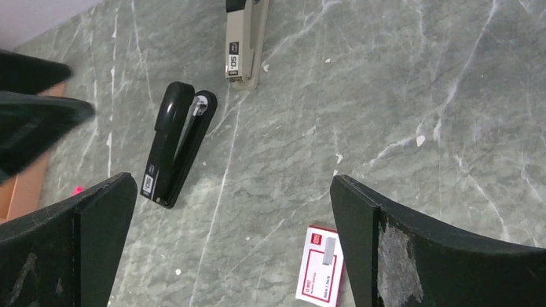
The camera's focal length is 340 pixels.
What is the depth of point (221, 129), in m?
0.428
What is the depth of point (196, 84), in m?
0.466
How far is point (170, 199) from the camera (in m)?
0.421
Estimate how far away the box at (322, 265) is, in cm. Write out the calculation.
Physical span ~ 7.1 cm
Edges: (316, 305), (328, 228)
Span in pixels = sqrt((328 - 316)**2 + (305 - 228)**2) = 78 px
Distance from the camera = focal length * physical span / span in pixels = 340 * 7.1 / 78 = 30.9 cm
